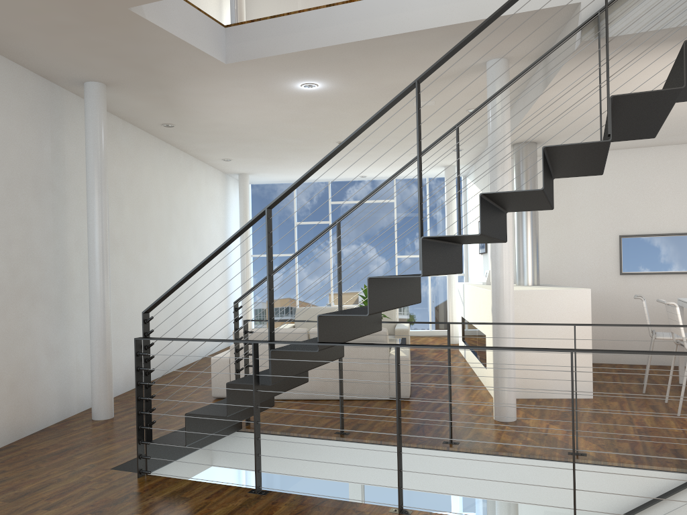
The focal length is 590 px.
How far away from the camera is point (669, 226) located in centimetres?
593

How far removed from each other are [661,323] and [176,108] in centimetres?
506

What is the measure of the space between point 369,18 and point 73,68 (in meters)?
1.98

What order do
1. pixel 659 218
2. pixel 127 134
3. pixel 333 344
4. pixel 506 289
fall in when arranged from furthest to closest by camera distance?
1. pixel 659 218
2. pixel 127 134
3. pixel 506 289
4. pixel 333 344

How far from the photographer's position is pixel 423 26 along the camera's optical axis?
342cm

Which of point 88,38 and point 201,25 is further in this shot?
point 201,25

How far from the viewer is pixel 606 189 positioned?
6.14 m

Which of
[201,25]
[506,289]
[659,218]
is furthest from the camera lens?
[659,218]

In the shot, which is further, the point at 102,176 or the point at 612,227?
the point at 612,227

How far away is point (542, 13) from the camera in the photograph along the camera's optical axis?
3233 millimetres

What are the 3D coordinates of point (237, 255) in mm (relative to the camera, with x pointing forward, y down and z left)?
(8771, -254, 1568)

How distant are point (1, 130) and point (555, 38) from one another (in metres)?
3.43

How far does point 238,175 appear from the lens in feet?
27.4

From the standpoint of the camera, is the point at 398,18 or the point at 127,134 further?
the point at 127,134

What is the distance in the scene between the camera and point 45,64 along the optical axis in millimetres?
3856

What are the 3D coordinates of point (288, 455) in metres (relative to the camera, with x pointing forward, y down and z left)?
(3.79, 1.16, 0.35)

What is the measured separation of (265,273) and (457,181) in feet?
20.8

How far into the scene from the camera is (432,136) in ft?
20.4

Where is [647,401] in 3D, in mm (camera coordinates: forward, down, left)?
(4435, 957, -2264)

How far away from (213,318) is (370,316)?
4.67m

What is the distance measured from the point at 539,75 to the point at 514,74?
0.22 m

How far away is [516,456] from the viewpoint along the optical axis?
3.28 meters

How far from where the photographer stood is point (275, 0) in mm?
3863
